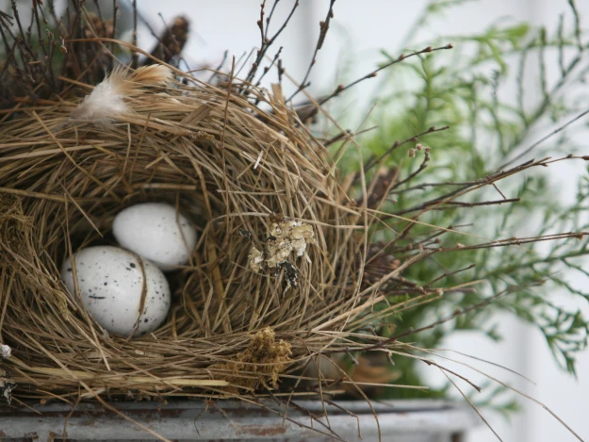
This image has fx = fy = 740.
> Roughly how long would you say the white speckled egg at pixel (119, 289) is (inches)? Just the number.
1.2
> Ignore everything else; how wide is the white speckled egg at pixel (119, 289) (inches)? Just the number.
0.8
> What is the true 3D distance from the white speckled egg at pixel (119, 289) to the white feather at pixel (104, 100) (inches)? Just the number.
1.9
> Camera distance of the white feather (inches)? Just the number.
6.9
